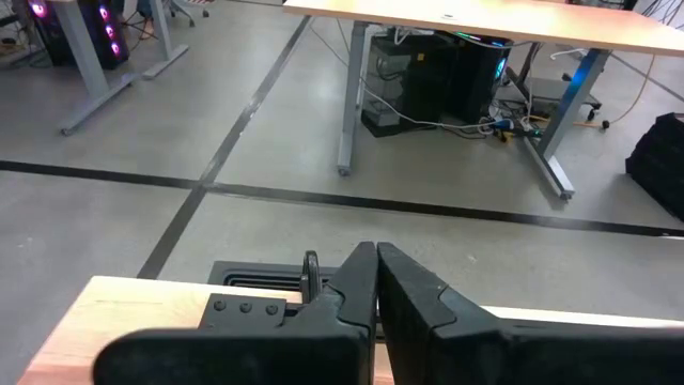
The distance between the lens and the spot at (267, 151) is one hundred ninety-six centimetres.
The distance from the spot at (202, 73) to the spot at (224, 166) is one hundred twenty-seven centimetres.
In this image, the depth of the spot at (462, 301) is roughly seven centimetres.
The spot at (202, 73) lies at roughly two hundred sixty-nine centimetres from the camera.
Along the camera's viewing axis, the spot at (518, 60) is two hundred seventy-eight centimetres out.
The distance from the camera to the spot at (224, 166) comes out to one hundred eighty-three centimetres.
From the lens, the spot at (599, 66) is about one hundred seventy-one centimetres away.
A string stretched from the spot at (599, 66) to the spot at (90, 80) would measure two hundred eighty-eight centimetres.
